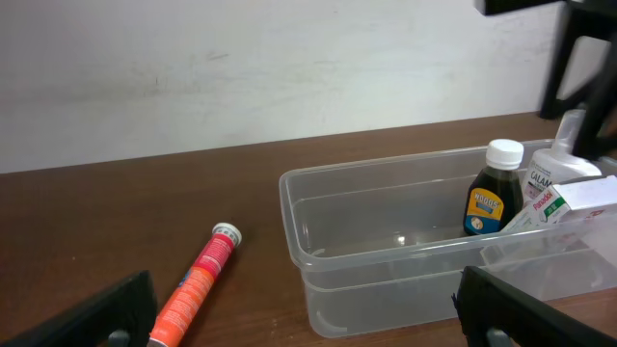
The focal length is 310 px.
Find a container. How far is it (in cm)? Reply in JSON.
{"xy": [361, 194], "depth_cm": 33.6}
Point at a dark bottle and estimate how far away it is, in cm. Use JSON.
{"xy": [494, 205], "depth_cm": 31.8}
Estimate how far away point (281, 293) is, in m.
0.306
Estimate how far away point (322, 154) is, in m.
0.570
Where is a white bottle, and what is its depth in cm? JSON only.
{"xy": [555, 167], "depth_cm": 30.3}
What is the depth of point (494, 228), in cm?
32.4
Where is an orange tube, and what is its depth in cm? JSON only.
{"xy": [174, 318], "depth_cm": 25.9}
